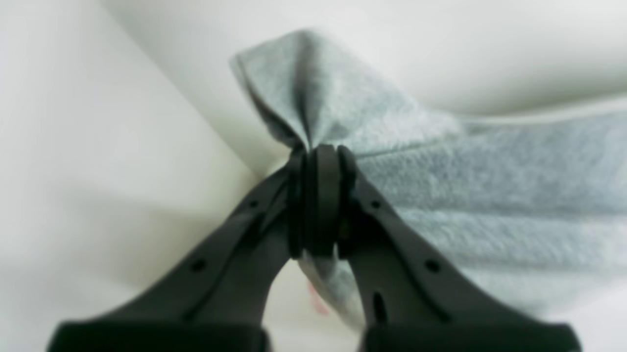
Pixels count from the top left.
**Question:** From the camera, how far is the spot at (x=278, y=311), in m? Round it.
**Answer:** 0.48 m

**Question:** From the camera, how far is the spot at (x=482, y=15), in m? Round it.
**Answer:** 0.33 m

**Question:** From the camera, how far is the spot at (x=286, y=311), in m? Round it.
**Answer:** 0.48 m

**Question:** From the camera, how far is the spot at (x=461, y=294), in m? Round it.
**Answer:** 0.05 m

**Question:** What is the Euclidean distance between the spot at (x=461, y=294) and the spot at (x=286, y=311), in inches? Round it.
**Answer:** 19 in

